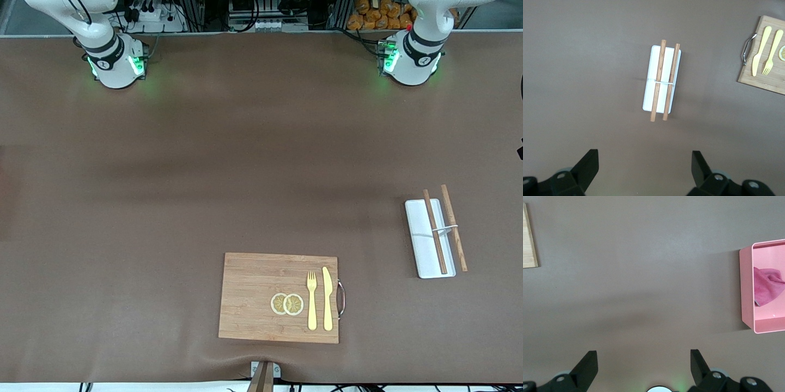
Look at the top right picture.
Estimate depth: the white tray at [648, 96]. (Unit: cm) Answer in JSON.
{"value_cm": 58.6}
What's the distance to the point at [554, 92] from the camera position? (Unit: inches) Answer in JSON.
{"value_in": 23.2}
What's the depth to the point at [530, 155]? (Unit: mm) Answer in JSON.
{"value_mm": 631}
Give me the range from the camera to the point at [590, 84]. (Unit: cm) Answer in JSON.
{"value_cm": 58.8}
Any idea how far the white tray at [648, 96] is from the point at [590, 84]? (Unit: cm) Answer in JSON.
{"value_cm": 21.9}
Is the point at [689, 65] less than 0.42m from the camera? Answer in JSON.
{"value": false}
